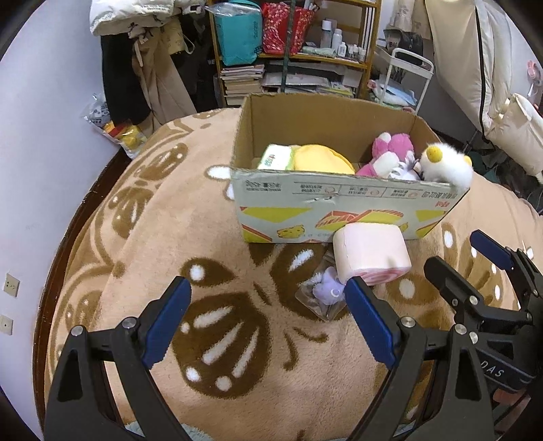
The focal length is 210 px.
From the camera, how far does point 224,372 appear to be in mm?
168

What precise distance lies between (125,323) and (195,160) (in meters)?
0.298

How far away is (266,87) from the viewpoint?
0.852 meters

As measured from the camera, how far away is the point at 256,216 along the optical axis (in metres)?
0.186

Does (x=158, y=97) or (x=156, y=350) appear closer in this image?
(x=156, y=350)

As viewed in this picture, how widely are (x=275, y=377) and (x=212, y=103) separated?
1.133 meters

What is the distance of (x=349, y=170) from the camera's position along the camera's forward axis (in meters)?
0.243

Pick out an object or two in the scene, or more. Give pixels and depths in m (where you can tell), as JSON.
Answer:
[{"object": "pink plush", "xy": [387, 152], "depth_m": 0.240}, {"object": "small green-and-white pack", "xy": [275, 157], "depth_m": 0.192}, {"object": "clear wrapper", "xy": [325, 288]}, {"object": "yellow plush", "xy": [322, 159], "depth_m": 0.239}]

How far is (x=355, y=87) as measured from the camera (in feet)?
2.644

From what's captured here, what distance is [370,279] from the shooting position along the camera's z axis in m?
0.180

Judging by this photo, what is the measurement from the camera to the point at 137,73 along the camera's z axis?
1.922ft

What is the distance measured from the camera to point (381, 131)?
246 mm

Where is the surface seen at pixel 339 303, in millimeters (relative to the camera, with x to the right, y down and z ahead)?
(76, 88, 203)

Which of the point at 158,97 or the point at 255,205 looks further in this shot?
the point at 158,97

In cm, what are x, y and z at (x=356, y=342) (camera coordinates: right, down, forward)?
(9.2, 12.8, 18.0)

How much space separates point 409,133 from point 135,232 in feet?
1.375

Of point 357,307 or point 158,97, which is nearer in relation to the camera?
point 357,307

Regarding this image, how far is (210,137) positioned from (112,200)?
21.5 centimetres
